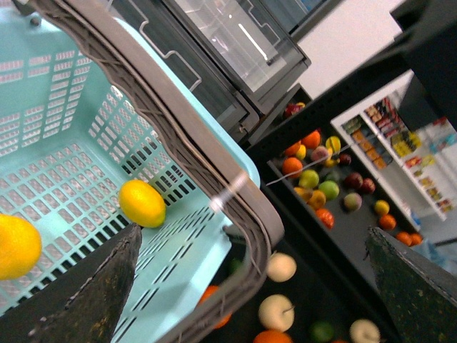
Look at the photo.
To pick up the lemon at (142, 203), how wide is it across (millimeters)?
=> My estimate is 57 mm.
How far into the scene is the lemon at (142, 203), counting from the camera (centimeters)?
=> Estimated at 41.2 cm.
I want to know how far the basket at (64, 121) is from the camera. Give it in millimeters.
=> 409 mm, roughly.
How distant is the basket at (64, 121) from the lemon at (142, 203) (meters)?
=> Roughly 0.163 m.
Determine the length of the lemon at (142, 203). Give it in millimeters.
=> It's about 81 mm long.
